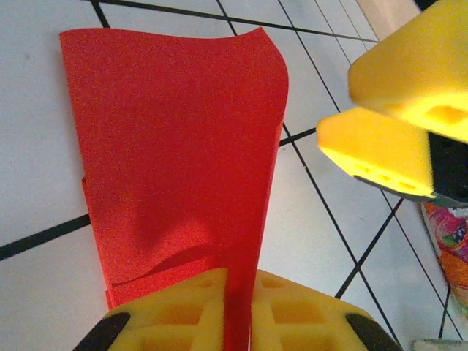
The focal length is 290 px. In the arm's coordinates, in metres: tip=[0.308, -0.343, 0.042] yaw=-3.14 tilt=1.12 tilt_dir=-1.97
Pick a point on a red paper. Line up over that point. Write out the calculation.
Red paper: at (179, 115)
Where the gripper would land: (189, 292)
Offset right in the image: about -0.015 m
Offset up in the image: about 0.080 m
Image right, in the arm's axes = (cos(yaw), sin(yaw)) = (cos(-3.14), sin(-3.14)) = (-1.000, -0.002)
Image up, in the arm's axes = (-sin(yaw), cos(yaw)) = (0.002, -1.000)
Move = offset right * image right + offset up * image up = -0.015 * (-1.000, -0.002) + 0.080 * (0.002, -1.000) = (0.015, -0.080) m
Target = tip + move = (0.308, -0.343) + (0.015, -0.080) = (0.323, -0.423) m
Distance to move = sqrt(0.015^2 + (-0.080)^2) = 0.081 m
Already lined up (within 0.02 m)? 0.081 >= 0.02, so no
